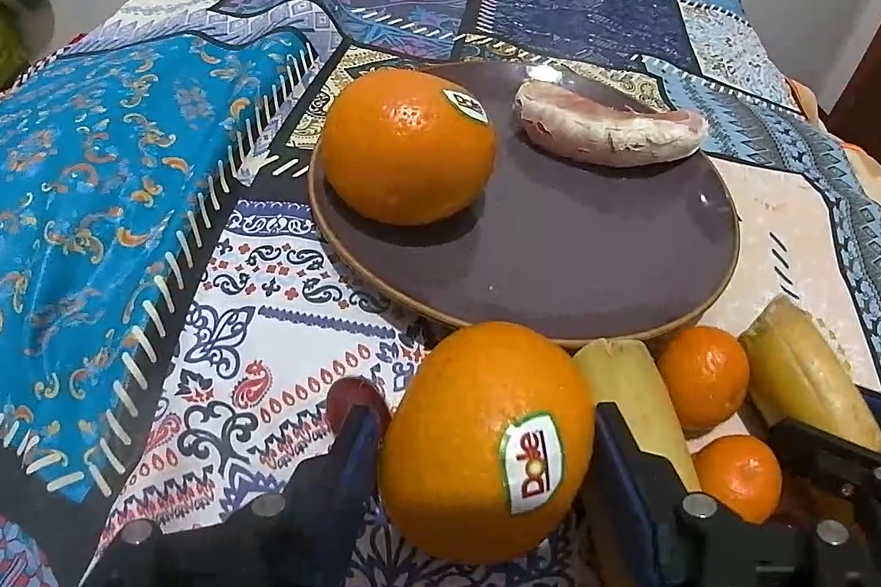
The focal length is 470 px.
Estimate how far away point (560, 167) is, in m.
0.225
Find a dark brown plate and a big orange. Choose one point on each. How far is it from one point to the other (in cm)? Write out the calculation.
Dark brown plate: pixel (571, 252), depth ≈ 19.2 cm
Big orange: pixel (486, 445), depth ≈ 8.8 cm
Difference in the image plane ≈ 5.9 cm
Depth difference = 19.2 - 8.8 = 10.4 cm
Straight-line distance = √(difference in the image plane² + depth difference²) = √(5.9² + 10.4²) = 12.0 cm
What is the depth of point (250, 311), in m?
0.154
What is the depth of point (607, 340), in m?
0.143
